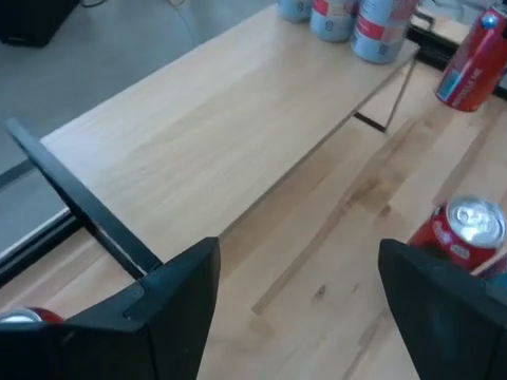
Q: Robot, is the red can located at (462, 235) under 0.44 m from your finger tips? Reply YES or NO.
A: YES
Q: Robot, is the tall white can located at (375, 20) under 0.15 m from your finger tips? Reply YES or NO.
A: NO
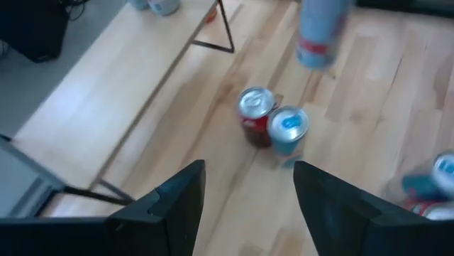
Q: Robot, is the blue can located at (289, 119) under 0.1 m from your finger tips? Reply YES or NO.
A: NO
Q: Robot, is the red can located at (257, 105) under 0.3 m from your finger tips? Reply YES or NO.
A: YES
